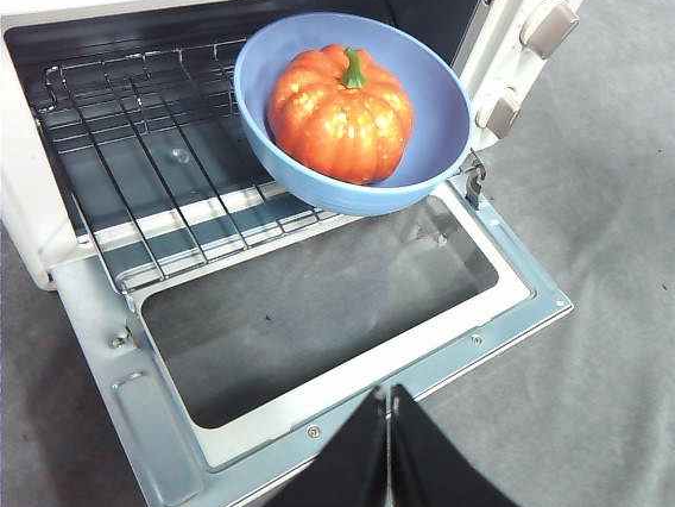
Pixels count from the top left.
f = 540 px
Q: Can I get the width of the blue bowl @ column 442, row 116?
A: For the blue bowl @ column 442, row 116, the width is 13.9 centimetres.
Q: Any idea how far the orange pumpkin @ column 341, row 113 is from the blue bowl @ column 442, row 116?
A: The Euclidean distance from the orange pumpkin @ column 341, row 113 to the blue bowl @ column 442, row 116 measures 7.9 centimetres.
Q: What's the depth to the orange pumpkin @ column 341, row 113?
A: The camera is separated from the orange pumpkin @ column 341, row 113 by 29.9 centimetres.
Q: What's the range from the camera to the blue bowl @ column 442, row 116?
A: The distance from the camera to the blue bowl @ column 442, row 116 is 34.9 centimetres.
